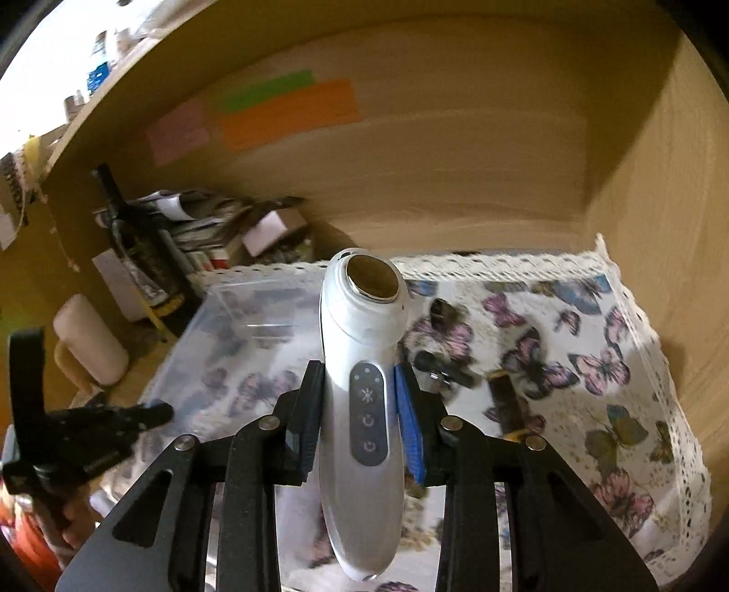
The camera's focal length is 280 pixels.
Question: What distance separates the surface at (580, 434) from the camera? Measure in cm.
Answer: around 15.8 centimeters

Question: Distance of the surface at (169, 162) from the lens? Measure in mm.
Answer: around 379 millimeters

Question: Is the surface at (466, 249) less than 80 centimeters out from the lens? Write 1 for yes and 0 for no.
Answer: 1

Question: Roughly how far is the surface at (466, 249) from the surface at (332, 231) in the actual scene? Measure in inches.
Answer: around 8.2 inches

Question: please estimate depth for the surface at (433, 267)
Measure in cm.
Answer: around 34.0 centimeters

